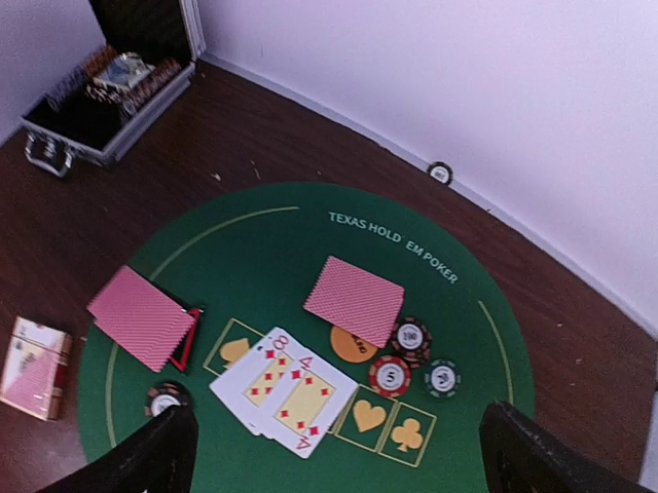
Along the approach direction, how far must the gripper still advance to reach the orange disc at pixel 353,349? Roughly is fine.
In the gripper's forward direction, the gap from the tips to the orange disc at pixel 353,349 measures 20 centimeters.
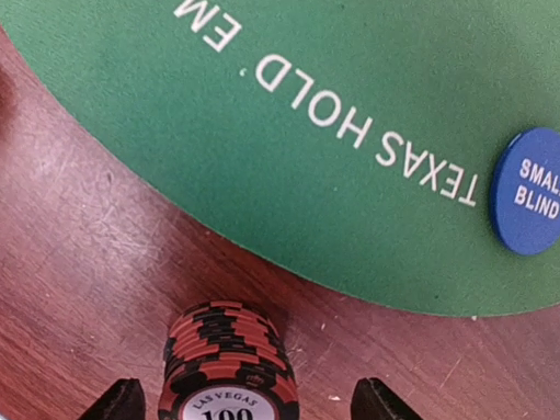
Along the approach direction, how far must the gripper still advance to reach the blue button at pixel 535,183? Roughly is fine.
In the gripper's forward direction, the gap from the tips to the blue button at pixel 535,183 measures 4 centimeters.
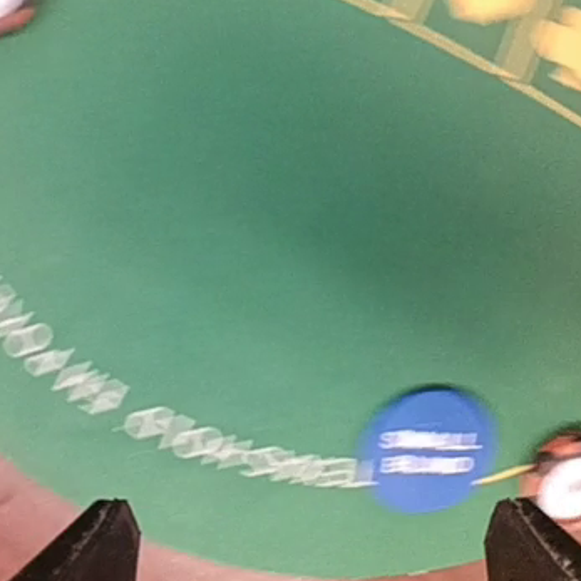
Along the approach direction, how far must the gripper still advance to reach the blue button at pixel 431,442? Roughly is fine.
In the gripper's forward direction, the gap from the tips to the blue button at pixel 431,442 measures 8 centimeters.
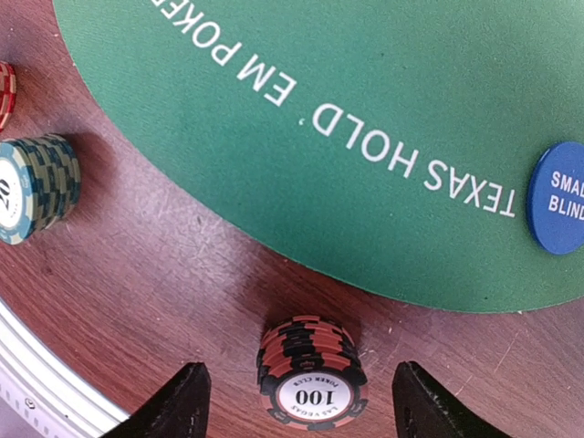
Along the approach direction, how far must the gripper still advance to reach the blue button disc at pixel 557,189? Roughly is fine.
In the gripper's forward direction, the gap from the tips to the blue button disc at pixel 557,189 measures 3 centimeters.
